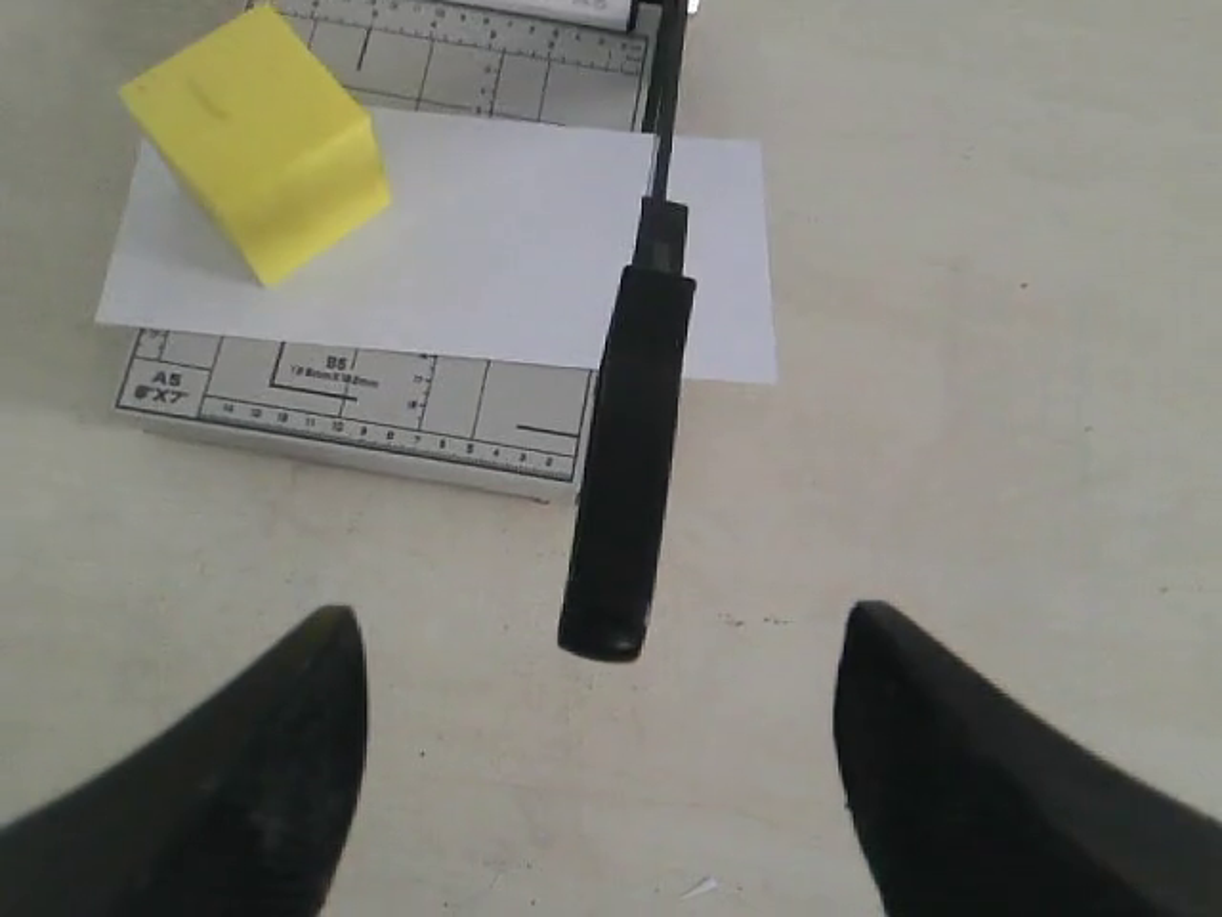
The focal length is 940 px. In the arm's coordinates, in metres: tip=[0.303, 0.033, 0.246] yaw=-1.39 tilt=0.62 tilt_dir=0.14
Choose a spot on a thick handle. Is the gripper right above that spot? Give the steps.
Thick handle: at (625, 486)
Where the gripper would land: (586, 667)
Gap right in the image ≈ 0.008 m
Gap up in the image ≈ 0.037 m
Image right, in the arm's axes = (cos(yaw), sin(yaw)) = (cos(-1.39), sin(-1.39)) = (0.180, -0.984)
Image up, in the arm's axes = (-sin(yaw), cos(yaw)) = (0.984, 0.180)
Move = gap right × image right + gap up × image up = 0.008 × (0.180, -0.984) + 0.037 × (0.984, 0.180) = (0.038, -0.001) m
New position = tip + move = (0.303, 0.033) + (0.038, -0.001) = (0.341, 0.032) m
Distance to move = √(0.038² + (-0.001)²) = 0.038 m
Lined up (within 0.02 m)? 0.038 ≥ 0.02, so no
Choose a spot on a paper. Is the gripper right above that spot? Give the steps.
Paper: at (493, 258)
Where the gripper would land: (586, 667)
Gap right in the image ≈ -0.036 m
Gap up in the image ≈ 0.159 m
Image right, in the arm's axes = (cos(yaw), sin(yaw)) = (cos(-1.39), sin(-1.39)) = (0.180, -0.984)
Image up, in the arm's axes = (-sin(yaw), cos(yaw)) = (0.984, 0.180)
Move = gap right × image right + gap up × image up = -0.036 × (0.180, -0.984) + 0.159 × (0.984, 0.180) = (0.150, 0.064) m
New position = tip + move = (0.303, 0.033) + (0.150, 0.064) = (0.453, 0.097) m
Distance to move = √(0.150² + 0.064²) = 0.163 m
Lined up (within 0.02 m)? 0.163 ≥ 0.02, so no
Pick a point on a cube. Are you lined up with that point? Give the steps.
Cube: at (243, 113)
Where the gripper would land: (586, 667)
Gap right in the image ≈ -0.117 m
Gap up in the image ≈ 0.181 m
Image right, in the arm's axes = (cos(yaw), sin(yaw)) = (cos(-1.39), sin(-1.39)) = (0.180, -0.984)
Image up, in the arm's axes = (-sin(yaw), cos(yaw)) = (0.984, 0.180)
Move = gap right × image right + gap up × image up = -0.117 × (0.180, -0.984) + 0.181 × (0.984, 0.180) = (0.157, 0.148) m
New position = tip + move = (0.303, 0.033) + (0.157, 0.148) = (0.460, 0.181) m
Distance to move = √(0.157² + 0.148²) = 0.216 m
Lined up (within 0.02 m)? 0.216 ≥ 0.02, so no
